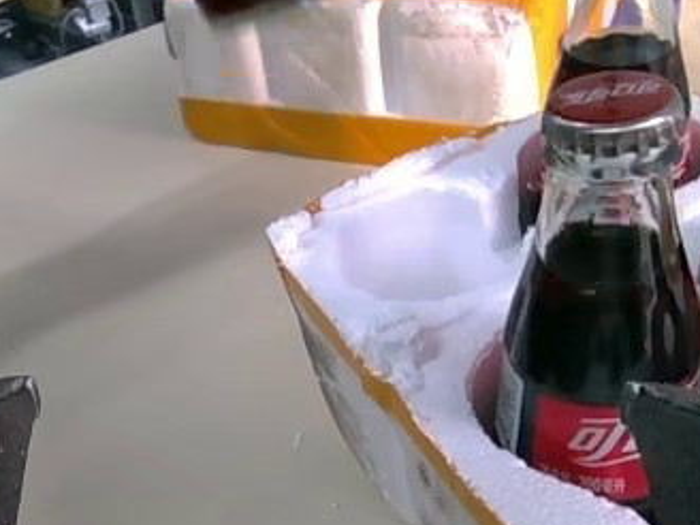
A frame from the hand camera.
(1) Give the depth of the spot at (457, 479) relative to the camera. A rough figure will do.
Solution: 0.21 meters
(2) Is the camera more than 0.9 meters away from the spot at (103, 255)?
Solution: No
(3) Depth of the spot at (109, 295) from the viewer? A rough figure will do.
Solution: 0.46 meters
